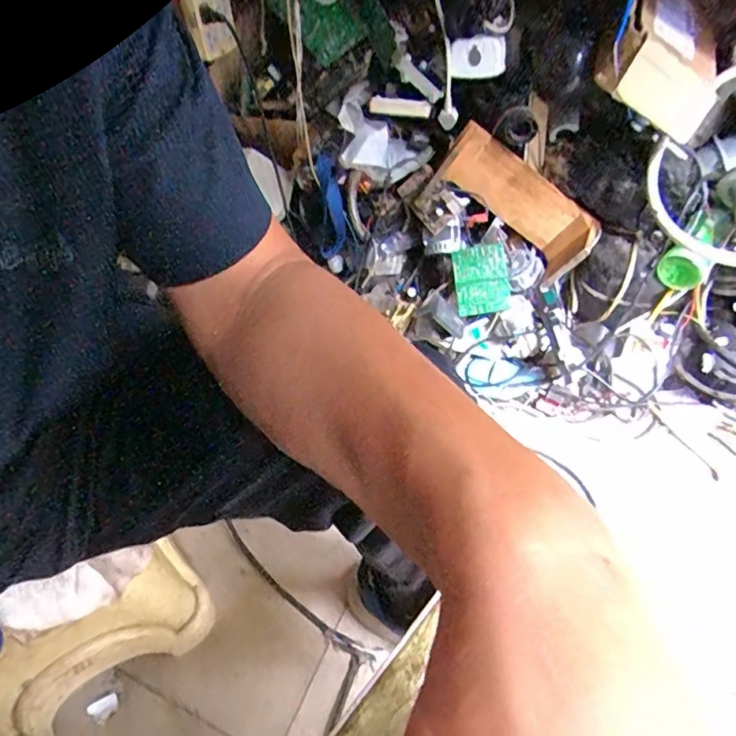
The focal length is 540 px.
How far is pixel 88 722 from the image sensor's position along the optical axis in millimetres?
677

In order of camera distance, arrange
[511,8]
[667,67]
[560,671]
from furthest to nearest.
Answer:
1. [511,8]
2. [667,67]
3. [560,671]

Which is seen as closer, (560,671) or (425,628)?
(560,671)

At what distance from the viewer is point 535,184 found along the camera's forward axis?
963mm

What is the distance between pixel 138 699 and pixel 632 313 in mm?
956

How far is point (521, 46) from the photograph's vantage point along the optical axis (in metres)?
0.898

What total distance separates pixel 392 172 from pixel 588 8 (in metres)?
0.410

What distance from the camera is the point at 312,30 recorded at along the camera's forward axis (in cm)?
91.7

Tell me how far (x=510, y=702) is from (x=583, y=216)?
0.976 meters

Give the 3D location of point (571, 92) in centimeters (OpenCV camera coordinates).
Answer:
(34.5, -46.8, 91.1)

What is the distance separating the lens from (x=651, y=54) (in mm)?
755

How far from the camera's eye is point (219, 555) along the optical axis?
80.6 cm

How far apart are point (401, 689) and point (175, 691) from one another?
55.6 cm

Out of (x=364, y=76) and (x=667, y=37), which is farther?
(x=364, y=76)

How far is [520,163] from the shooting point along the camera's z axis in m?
0.953

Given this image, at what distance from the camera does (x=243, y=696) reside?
69.1 cm

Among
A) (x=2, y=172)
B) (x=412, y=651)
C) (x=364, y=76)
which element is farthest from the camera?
(x=364, y=76)

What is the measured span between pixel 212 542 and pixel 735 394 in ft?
2.870

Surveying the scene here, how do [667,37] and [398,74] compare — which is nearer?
[667,37]

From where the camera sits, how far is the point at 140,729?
2.202 ft

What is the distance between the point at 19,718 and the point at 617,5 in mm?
1172

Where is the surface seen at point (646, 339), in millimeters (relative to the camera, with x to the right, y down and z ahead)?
(497, -50, 958)

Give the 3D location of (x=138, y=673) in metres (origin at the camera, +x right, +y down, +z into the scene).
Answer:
(-0.301, 0.401, 0.706)
